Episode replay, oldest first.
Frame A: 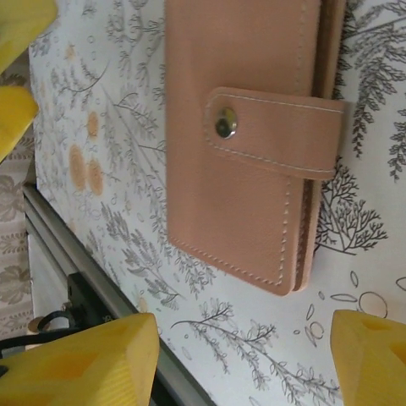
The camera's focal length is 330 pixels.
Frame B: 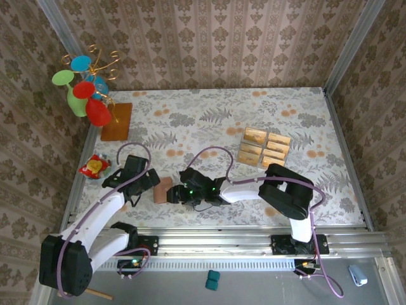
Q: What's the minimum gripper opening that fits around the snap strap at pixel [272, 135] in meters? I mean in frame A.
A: 0.022
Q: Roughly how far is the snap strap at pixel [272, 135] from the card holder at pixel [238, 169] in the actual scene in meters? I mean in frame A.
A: 0.020
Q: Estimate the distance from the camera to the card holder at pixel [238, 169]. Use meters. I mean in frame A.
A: 0.112
